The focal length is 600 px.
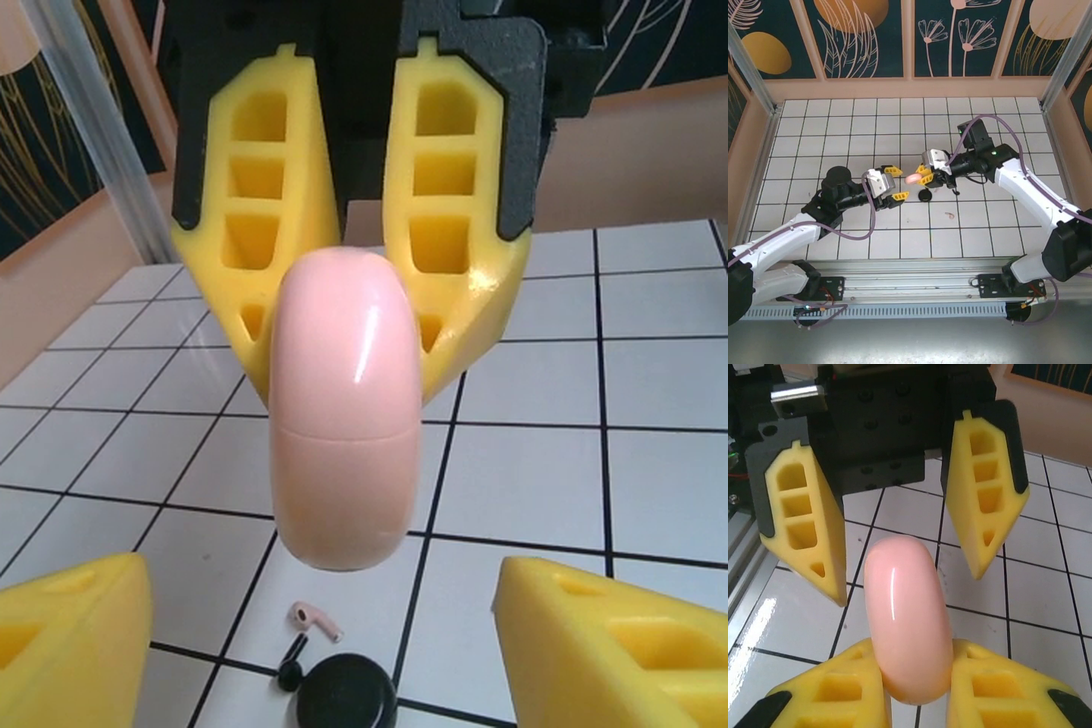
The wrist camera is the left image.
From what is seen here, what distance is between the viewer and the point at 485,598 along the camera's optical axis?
0.331 meters

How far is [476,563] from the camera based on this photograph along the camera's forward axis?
1.144 feet

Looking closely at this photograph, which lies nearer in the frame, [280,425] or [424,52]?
[280,425]

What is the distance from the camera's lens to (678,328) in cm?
47.7

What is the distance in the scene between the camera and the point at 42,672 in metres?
0.057

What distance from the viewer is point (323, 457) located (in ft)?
0.263

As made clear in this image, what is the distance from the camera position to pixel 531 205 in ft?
0.342

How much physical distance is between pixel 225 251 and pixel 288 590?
0.294 m

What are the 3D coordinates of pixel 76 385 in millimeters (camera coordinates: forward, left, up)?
(602, 300, -23)

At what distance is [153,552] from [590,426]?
0.309 meters

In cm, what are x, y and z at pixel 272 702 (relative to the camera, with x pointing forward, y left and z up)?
(30.4, 4.7, -17.5)

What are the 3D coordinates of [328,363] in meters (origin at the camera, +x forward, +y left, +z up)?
(0.081, 0.005, 0.000)

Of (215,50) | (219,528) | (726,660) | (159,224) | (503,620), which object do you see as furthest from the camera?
(159,224)

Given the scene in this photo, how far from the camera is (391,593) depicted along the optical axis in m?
0.343

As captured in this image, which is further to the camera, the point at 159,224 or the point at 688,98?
the point at 159,224

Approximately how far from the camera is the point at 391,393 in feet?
0.267

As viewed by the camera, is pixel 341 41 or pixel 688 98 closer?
pixel 341 41

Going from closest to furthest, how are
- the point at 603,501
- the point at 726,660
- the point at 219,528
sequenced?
the point at 726,660 → the point at 603,501 → the point at 219,528

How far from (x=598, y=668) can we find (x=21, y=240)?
74.8cm

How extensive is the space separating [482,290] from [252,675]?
0.292 meters

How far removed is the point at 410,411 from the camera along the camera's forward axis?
0.083m

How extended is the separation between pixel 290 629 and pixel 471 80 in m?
0.311

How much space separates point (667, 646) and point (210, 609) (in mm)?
335
